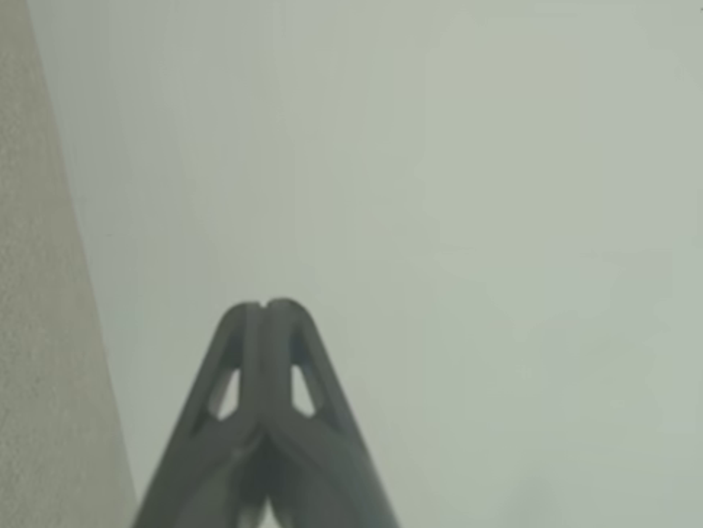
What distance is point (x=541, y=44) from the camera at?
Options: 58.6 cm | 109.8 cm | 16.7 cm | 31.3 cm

58.6 cm

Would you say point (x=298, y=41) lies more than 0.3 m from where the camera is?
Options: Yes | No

Yes

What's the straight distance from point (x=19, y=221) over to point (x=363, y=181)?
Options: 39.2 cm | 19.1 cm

39.2 cm

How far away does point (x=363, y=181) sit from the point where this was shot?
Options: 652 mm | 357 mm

652 mm

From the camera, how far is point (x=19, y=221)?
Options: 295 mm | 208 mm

295 mm

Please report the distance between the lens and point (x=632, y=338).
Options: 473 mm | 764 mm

764 mm

